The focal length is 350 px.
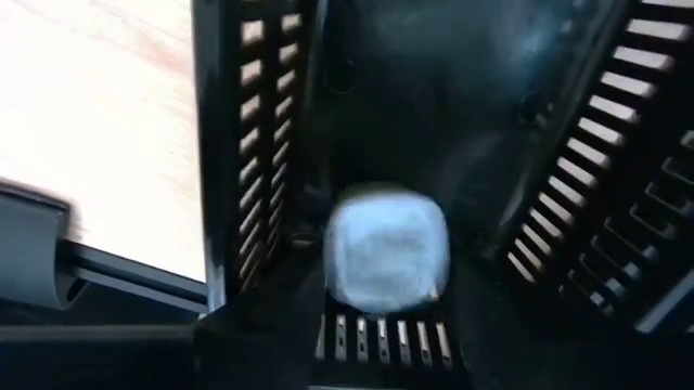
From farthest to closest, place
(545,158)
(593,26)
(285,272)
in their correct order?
(545,158) > (593,26) > (285,272)

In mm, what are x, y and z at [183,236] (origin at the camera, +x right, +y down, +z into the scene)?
(-64, 15, 135)

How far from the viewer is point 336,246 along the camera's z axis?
97 mm

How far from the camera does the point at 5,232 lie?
12.2cm

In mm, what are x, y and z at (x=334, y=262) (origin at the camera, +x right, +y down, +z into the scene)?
(-4, 18, 98)

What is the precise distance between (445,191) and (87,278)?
0.484 feet

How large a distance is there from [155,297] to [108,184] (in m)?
0.054

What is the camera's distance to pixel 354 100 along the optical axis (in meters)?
0.112

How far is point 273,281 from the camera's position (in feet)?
0.252

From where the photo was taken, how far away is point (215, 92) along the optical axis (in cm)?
6.5

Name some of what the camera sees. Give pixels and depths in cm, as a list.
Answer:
- black slotted tray [260,163]: 9.2 cm
- pale cube [387,255]: 9.7 cm

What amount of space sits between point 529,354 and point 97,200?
0.141 metres

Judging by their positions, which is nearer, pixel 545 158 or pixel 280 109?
pixel 280 109

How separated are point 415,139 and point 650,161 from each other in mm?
65

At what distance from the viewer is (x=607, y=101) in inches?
4.14

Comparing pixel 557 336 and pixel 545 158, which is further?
pixel 545 158

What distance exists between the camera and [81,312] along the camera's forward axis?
15.2cm

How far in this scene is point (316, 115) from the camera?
114mm
